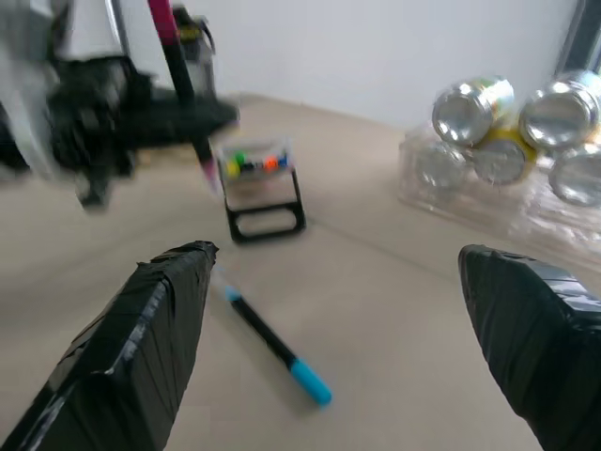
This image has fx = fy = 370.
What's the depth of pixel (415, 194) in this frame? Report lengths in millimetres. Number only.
453
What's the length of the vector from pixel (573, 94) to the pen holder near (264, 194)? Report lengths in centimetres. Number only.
30.9
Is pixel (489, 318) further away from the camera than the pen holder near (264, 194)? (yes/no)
No
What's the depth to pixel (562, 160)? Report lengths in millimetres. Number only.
337
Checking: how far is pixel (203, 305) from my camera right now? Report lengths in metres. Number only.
0.094
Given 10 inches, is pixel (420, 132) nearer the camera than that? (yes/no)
No
